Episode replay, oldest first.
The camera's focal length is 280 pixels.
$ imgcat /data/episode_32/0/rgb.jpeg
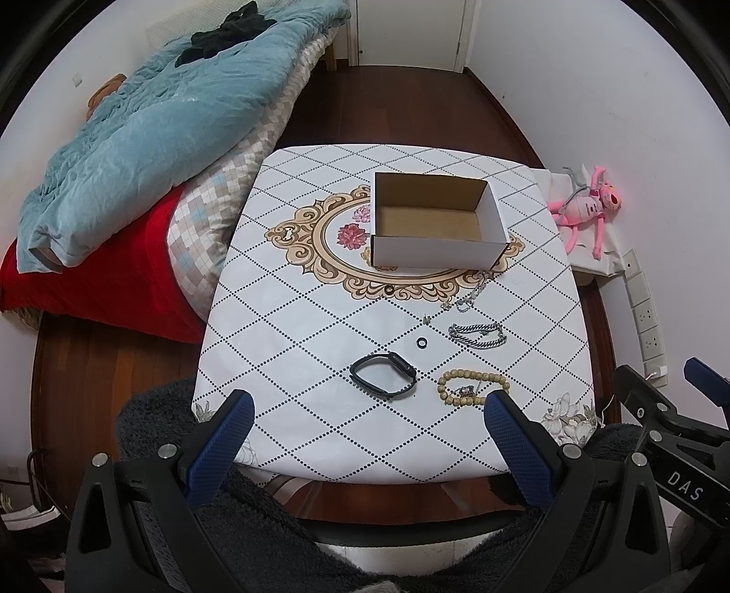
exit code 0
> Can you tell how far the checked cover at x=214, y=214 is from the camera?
42cm
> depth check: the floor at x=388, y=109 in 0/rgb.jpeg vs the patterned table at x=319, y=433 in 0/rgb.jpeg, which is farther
the floor
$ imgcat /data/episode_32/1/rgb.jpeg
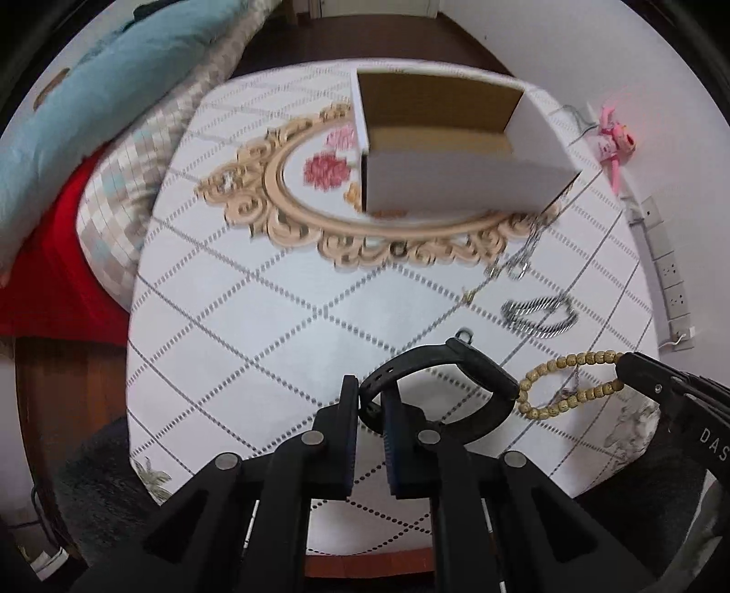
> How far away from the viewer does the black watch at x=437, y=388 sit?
19cm
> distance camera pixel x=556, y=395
19cm
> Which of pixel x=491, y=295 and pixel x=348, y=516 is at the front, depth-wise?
pixel x=348, y=516
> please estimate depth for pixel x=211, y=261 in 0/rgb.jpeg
41cm
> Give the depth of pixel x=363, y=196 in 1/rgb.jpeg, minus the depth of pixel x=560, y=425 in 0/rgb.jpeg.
-10cm
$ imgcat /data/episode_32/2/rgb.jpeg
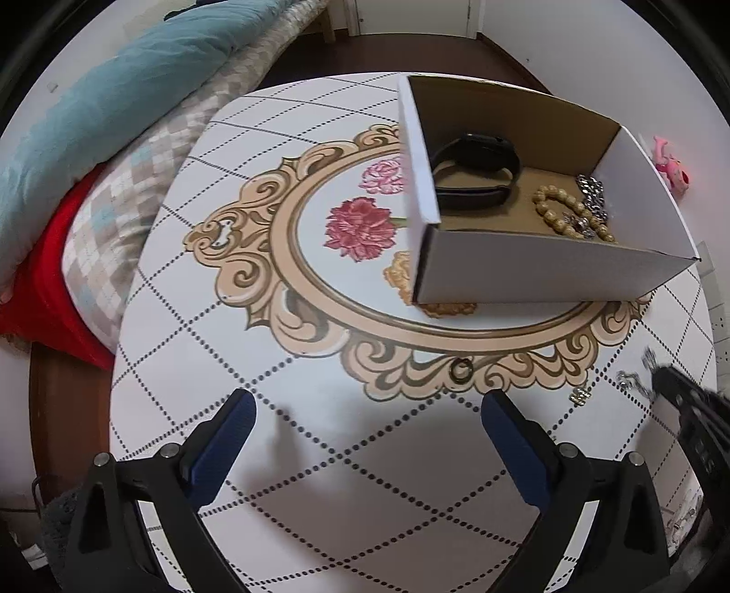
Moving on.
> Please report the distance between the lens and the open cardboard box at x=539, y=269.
10cm
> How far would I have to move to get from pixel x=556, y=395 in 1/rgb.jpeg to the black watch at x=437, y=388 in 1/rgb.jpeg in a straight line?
11cm
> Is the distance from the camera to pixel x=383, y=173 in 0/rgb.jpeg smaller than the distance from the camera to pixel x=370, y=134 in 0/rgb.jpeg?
yes
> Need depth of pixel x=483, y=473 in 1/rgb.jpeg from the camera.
6cm
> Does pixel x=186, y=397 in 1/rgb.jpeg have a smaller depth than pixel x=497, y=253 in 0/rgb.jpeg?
yes
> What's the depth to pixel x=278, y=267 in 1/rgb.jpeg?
21cm
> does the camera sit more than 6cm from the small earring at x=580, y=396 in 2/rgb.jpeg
yes
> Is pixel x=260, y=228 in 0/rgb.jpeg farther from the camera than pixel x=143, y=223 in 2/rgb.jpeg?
yes
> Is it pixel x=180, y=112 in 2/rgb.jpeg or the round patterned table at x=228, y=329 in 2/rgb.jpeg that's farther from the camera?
pixel x=180, y=112 in 2/rgb.jpeg
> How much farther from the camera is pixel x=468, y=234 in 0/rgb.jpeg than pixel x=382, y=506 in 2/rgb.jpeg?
28cm
